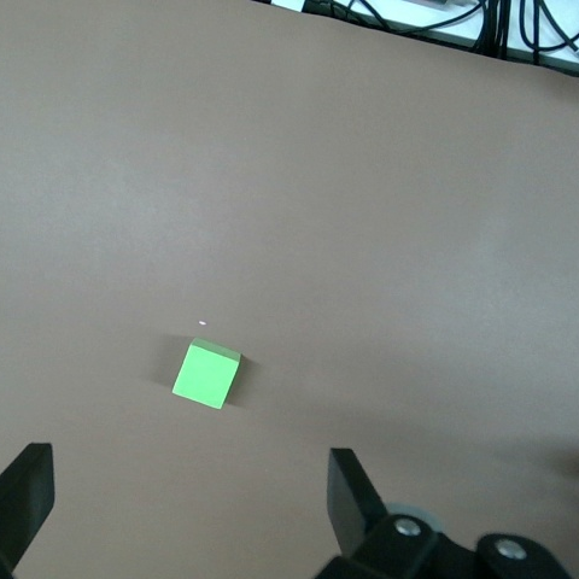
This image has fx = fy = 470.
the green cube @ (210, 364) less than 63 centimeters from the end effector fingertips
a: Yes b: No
a
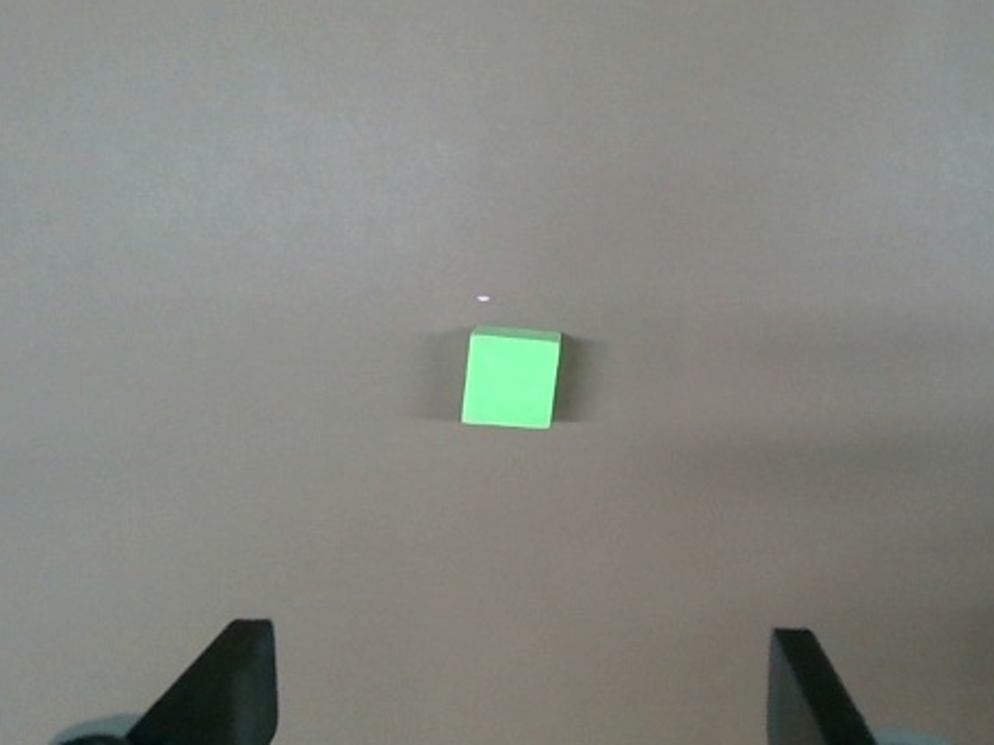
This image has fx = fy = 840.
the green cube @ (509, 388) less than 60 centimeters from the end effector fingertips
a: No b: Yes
b
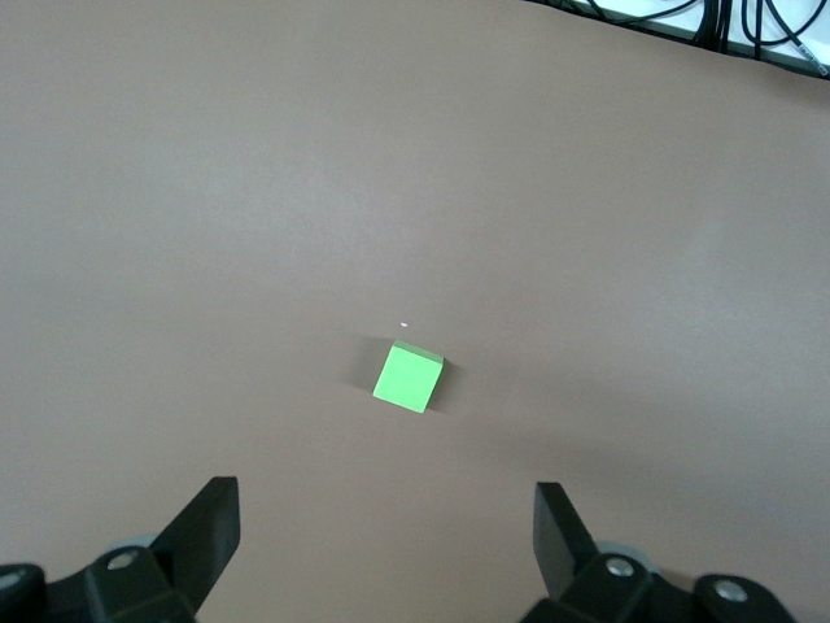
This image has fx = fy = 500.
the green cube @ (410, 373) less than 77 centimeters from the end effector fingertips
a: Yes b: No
a
